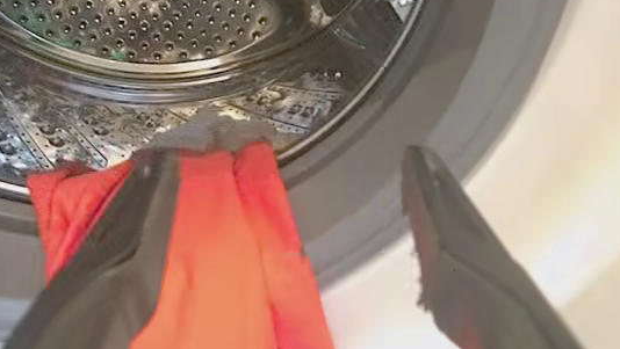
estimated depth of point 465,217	0.08 m.
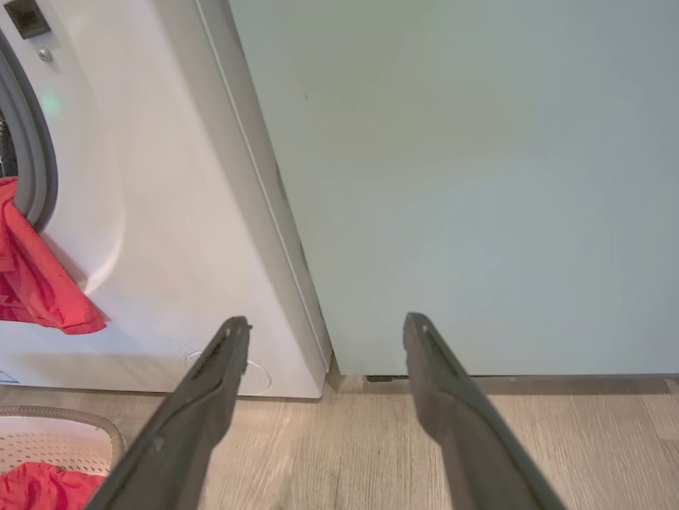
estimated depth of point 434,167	0.26 m.
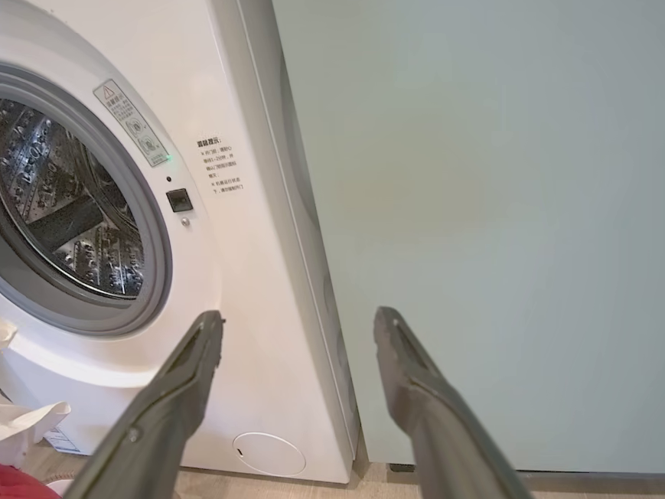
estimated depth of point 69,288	0.52 m.
